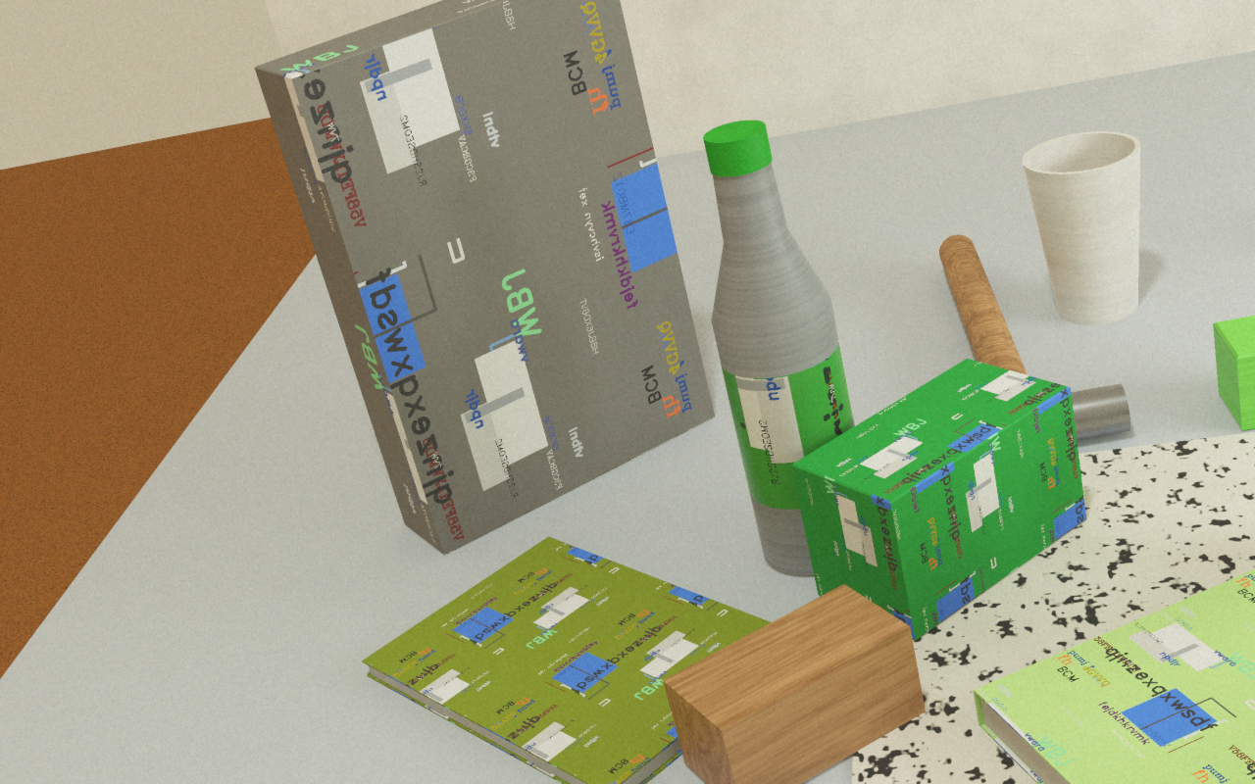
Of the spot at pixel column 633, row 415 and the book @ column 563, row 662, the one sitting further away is the spot at pixel column 633, row 415.
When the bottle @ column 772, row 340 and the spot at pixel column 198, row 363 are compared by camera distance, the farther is the spot at pixel column 198, row 363.
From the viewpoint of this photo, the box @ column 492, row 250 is 923 millimeters away.
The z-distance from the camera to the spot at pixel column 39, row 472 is 3195 millimeters.
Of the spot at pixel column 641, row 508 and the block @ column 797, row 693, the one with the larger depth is the spot at pixel column 641, row 508.
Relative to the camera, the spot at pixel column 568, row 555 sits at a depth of 908 millimeters.
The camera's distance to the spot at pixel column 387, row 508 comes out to 1028 millimeters.
